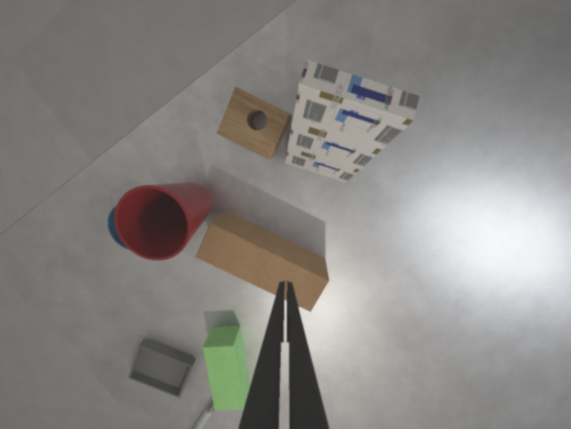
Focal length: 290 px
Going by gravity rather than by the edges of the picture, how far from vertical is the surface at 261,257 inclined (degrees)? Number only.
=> 90
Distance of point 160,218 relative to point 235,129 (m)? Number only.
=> 0.14
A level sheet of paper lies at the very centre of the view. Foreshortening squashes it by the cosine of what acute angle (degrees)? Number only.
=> 15
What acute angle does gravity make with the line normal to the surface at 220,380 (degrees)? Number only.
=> 0
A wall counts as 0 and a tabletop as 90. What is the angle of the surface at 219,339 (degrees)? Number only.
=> 0
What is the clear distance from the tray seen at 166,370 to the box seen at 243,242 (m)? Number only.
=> 0.19
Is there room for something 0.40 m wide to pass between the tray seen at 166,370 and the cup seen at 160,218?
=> No
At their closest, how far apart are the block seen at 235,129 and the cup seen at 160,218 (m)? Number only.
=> 0.07
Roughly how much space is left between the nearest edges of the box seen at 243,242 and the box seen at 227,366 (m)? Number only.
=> 0.10
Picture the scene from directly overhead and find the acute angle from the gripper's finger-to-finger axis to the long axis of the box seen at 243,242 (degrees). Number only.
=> 26
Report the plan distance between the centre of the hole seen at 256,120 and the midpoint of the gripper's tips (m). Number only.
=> 0.12
